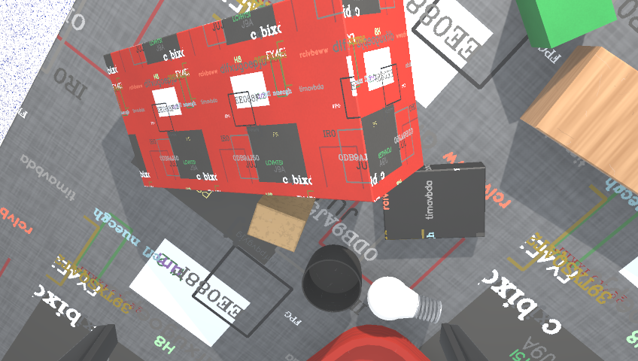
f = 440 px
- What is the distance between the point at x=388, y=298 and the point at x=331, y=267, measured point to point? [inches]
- 1.9 in
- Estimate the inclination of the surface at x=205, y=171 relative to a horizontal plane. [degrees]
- 29 degrees
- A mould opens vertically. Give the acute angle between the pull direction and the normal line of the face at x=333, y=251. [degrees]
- 87 degrees
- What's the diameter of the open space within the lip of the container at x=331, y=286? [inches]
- 1.6 in
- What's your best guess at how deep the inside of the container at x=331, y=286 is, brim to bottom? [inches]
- 0.8 in
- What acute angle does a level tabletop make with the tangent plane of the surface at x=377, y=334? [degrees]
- 89 degrees
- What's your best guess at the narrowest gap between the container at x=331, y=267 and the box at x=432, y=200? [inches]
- 1.1 in
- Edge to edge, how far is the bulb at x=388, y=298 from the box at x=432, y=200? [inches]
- 1.2 in
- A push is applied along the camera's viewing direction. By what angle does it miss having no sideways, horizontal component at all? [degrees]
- 20 degrees
